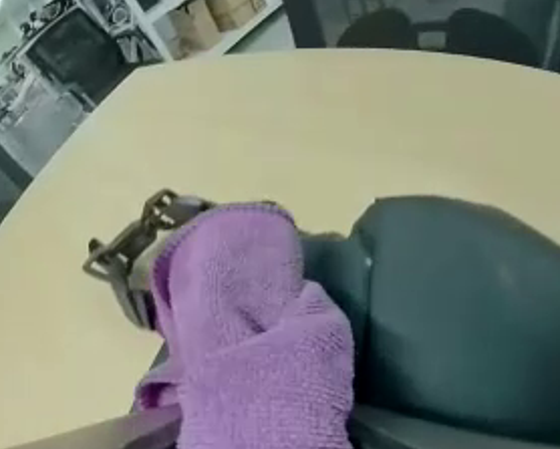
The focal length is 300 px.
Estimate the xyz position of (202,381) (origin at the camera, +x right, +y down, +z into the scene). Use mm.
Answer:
(-21, 43, 75)

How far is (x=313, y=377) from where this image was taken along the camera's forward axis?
77 millimetres

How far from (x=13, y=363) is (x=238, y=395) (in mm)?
353

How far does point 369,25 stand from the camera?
0.41 m

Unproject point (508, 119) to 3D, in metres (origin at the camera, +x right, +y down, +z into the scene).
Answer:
(0.181, -0.086, 0.210)

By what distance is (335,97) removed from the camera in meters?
0.29

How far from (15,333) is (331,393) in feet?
1.28

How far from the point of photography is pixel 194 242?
10.6 cm

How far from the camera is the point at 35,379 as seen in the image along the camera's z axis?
22.4cm

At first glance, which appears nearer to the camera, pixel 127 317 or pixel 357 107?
pixel 127 317

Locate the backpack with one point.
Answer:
(504,329)

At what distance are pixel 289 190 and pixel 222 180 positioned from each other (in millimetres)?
71

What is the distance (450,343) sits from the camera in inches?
3.88

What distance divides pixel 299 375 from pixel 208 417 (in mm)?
27

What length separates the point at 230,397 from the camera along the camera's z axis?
0.234 feet

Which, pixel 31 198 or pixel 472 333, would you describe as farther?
pixel 31 198

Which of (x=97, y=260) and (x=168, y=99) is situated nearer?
(x=97, y=260)

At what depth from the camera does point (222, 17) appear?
6.693 ft

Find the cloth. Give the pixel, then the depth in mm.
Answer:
(252, 385), 73 mm
